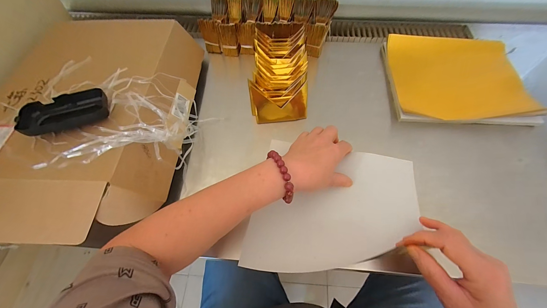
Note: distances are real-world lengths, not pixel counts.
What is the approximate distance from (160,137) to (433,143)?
1.503 feet

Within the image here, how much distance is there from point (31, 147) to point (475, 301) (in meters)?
0.566

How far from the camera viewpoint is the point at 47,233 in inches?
12.17

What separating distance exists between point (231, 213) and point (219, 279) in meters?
0.255

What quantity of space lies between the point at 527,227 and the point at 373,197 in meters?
0.229

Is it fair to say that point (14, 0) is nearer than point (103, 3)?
Yes

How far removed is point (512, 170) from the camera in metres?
0.391

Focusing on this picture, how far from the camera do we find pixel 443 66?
0.493 meters

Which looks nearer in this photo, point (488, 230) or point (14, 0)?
point (488, 230)

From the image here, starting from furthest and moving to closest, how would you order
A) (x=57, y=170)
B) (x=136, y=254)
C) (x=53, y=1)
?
(x=53, y=1)
(x=57, y=170)
(x=136, y=254)

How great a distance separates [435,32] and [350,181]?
493 millimetres

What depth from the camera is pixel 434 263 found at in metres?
0.251

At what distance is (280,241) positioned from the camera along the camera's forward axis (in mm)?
346

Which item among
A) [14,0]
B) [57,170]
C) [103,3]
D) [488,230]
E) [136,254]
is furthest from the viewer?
[103,3]

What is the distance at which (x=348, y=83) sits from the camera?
50.4 centimetres

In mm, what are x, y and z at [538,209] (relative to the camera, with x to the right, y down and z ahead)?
(409, 86, 361)

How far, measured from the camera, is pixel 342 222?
1.118 feet

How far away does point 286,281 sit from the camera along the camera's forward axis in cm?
95.3

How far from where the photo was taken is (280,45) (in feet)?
1.616

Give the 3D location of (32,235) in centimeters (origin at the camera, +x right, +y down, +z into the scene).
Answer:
(-32.1, 10.8, 31.2)

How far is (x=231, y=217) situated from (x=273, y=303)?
0.280 metres

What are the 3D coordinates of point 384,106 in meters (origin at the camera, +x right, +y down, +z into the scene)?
(0.221, -0.094, 0.465)

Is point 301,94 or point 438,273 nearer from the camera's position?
point 438,273
